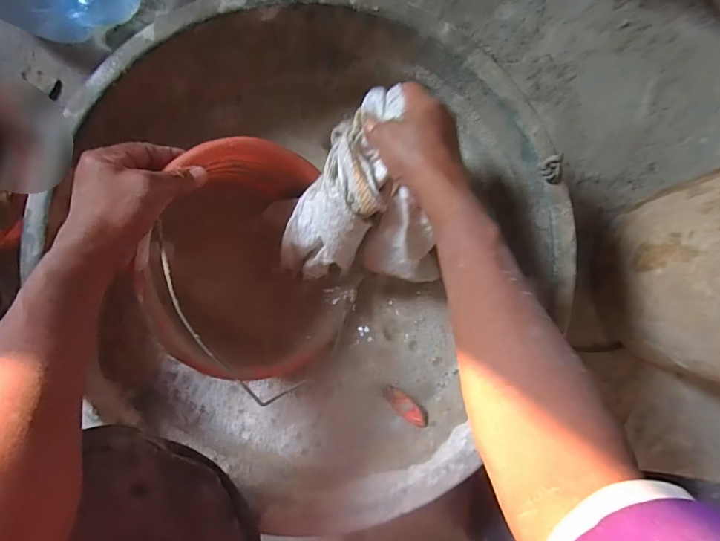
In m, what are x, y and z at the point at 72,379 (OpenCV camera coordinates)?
(-0.186, 0.070, 0.291)

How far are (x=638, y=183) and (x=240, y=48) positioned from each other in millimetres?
574

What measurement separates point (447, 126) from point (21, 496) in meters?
0.383

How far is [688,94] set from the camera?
2.168 feet

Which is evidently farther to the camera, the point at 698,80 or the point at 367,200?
the point at 698,80

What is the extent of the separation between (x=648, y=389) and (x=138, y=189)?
728 millimetres

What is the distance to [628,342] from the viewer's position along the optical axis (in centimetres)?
65.0

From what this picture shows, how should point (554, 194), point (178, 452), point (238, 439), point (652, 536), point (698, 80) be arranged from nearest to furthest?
point (652, 536) < point (178, 452) < point (554, 194) < point (238, 439) < point (698, 80)

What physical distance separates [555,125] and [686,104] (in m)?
0.198

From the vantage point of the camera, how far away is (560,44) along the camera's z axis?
65.4 centimetres

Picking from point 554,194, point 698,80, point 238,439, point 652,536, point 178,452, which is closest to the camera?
point 652,536

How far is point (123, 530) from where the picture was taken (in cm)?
28.6

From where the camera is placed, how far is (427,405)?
52.1cm

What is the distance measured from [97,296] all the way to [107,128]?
0.204 metres

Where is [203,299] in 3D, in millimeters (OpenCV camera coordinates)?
(-181, 34, 518)

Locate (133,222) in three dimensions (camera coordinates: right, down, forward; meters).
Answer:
(-0.181, -0.038, 0.358)

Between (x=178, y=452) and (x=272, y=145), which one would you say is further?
(x=272, y=145)

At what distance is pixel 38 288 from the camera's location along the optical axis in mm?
307

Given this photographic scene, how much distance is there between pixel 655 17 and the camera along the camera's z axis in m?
0.658

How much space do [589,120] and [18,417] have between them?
729 mm

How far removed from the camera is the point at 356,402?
0.534 m

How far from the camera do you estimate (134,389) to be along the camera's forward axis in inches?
19.04

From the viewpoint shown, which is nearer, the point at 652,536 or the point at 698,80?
the point at 652,536
